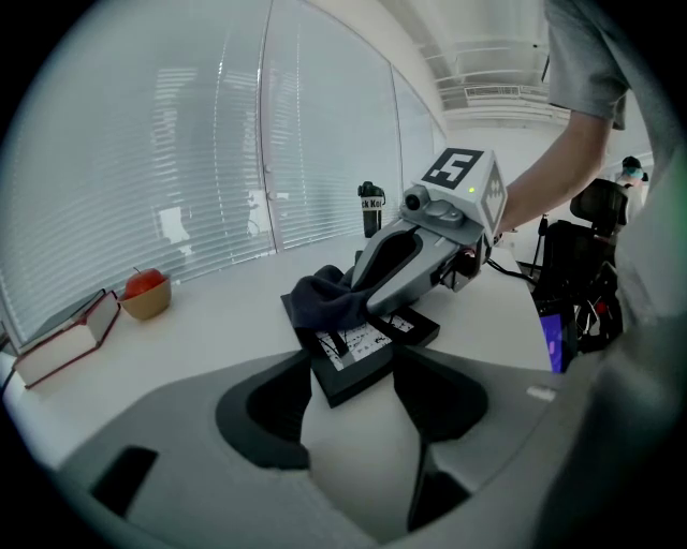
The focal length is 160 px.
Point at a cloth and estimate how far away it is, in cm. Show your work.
Pixel: (323, 301)
Endpoints: (290, 293), (365, 302)
Size in pixels = √((365 − 290)² + (302 − 293)²) = 76 px
Physical size ≈ 7.1 cm
Distance = focal length × physical size / size in pixels = 160 × 7.1 / 76 = 14.9 cm
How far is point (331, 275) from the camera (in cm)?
18.7
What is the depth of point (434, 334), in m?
0.14
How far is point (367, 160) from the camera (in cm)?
73.7
